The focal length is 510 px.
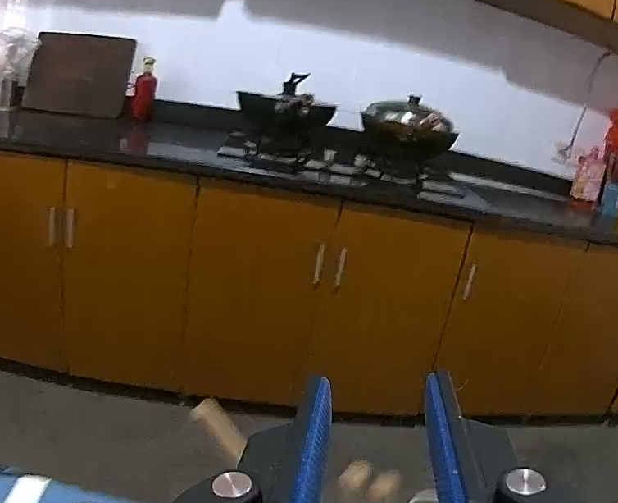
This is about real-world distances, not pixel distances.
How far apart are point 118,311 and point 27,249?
1.097ft

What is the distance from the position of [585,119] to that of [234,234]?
1.559 metres

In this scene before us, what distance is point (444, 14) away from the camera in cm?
173.7

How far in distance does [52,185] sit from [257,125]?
25.31 inches

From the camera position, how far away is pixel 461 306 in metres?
1.471

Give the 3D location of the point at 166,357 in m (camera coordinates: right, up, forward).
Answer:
(-0.435, -0.314, 1.467)

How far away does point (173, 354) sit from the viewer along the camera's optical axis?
1467mm

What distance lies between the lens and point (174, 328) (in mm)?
1439

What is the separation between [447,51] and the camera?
1780mm

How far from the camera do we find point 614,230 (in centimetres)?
152.1

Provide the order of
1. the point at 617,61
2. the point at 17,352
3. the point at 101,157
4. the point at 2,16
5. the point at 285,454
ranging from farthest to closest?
the point at 617,61
the point at 2,16
the point at 17,352
the point at 101,157
the point at 285,454

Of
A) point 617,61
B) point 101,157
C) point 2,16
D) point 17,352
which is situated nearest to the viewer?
point 101,157

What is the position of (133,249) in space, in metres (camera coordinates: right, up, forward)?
(-0.490, 0.008, 1.349)

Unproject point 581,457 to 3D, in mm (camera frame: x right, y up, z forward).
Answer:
(950, -741, 1505)

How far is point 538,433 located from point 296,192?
1.237m

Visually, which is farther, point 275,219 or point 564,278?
point 564,278

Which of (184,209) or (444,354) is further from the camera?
(444,354)

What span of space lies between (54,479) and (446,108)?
181.4cm

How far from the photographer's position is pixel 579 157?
1909 millimetres

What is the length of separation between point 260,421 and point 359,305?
1.596ft

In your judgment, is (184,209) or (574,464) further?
(574,464)

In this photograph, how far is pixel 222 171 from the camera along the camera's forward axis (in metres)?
1.300

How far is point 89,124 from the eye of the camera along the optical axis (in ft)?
5.073
